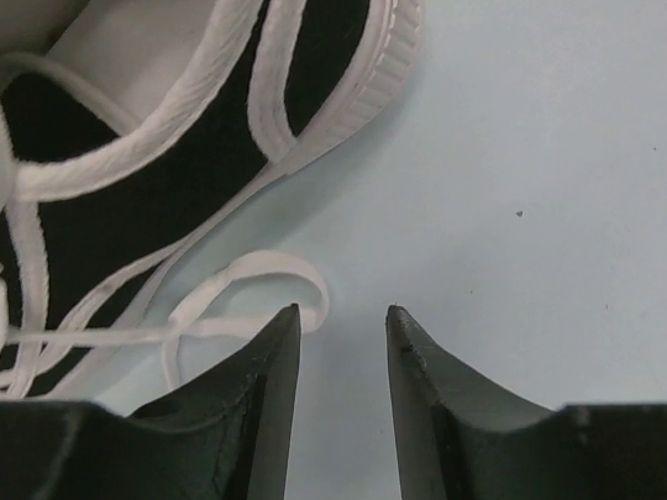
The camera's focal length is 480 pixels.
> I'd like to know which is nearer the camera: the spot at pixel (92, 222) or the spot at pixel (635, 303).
spot at pixel (92, 222)
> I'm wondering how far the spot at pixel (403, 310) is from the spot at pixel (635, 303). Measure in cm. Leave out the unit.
8.3
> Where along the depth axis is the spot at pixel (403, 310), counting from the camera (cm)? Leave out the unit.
14.6
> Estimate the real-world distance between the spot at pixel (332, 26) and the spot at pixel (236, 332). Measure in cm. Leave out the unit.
12.2
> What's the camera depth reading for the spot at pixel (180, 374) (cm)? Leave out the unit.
20.1
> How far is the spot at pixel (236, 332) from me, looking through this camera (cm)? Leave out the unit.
18.7
